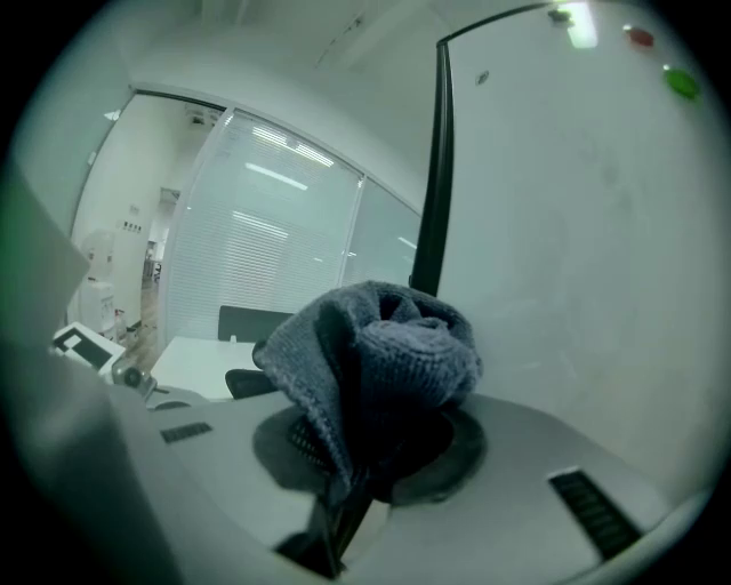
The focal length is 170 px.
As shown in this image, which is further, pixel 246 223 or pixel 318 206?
pixel 318 206

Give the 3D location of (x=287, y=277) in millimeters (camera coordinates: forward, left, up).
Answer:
(1277, 656, 120)

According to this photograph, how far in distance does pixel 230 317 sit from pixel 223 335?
147mm

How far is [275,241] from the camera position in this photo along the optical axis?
3.867ft

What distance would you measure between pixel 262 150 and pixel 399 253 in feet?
5.506

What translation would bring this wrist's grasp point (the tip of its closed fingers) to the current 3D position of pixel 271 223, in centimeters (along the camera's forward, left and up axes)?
(102.5, 73.2, 56.6)

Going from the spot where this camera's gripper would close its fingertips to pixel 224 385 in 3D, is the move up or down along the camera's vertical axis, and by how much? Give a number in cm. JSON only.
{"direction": "down", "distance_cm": 38.3}

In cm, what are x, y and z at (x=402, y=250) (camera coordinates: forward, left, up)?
(204.4, -38.9, 50.4)

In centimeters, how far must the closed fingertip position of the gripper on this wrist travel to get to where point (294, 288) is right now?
136.5

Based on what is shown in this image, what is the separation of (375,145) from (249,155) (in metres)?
1.262

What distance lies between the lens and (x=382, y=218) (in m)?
1.770

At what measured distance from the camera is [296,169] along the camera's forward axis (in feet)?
3.770

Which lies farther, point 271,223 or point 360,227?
point 360,227

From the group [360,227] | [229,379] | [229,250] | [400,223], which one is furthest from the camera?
[400,223]

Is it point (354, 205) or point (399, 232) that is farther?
point (399, 232)

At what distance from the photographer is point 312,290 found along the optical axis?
56.14 inches

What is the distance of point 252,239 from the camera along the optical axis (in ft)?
3.514

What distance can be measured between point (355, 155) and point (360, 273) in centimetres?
118.1

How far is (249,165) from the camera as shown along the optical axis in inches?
36.59

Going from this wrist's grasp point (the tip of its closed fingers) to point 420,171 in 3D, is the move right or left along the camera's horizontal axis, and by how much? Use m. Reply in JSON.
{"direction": "right", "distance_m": 0.688}

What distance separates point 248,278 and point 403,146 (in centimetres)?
225.5

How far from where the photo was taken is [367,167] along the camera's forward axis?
1528 mm

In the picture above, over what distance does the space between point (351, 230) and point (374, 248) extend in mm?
325

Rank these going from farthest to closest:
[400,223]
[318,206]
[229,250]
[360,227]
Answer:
[400,223], [360,227], [318,206], [229,250]

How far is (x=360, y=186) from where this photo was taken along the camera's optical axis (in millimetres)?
1530

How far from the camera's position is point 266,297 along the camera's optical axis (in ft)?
3.921

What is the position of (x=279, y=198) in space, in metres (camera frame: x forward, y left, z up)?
(1.127, 0.693, 0.714)
